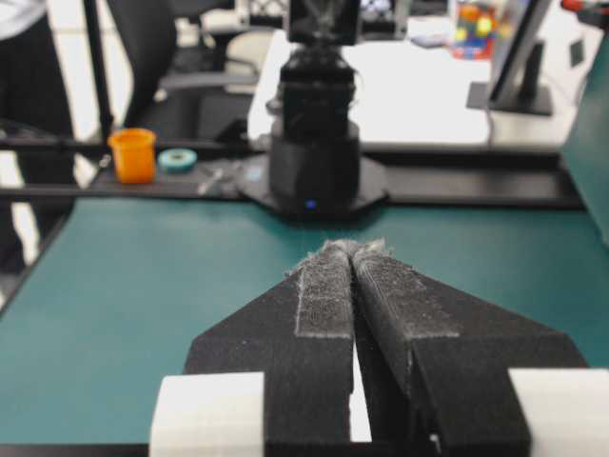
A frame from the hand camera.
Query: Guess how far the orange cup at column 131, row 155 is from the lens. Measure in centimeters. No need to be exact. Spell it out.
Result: Eighty-one centimetres
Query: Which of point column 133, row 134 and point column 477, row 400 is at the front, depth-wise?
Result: Point column 477, row 400
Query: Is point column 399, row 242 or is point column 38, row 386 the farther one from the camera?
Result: Point column 399, row 242
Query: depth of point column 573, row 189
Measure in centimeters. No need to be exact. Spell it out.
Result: Eighty-five centimetres
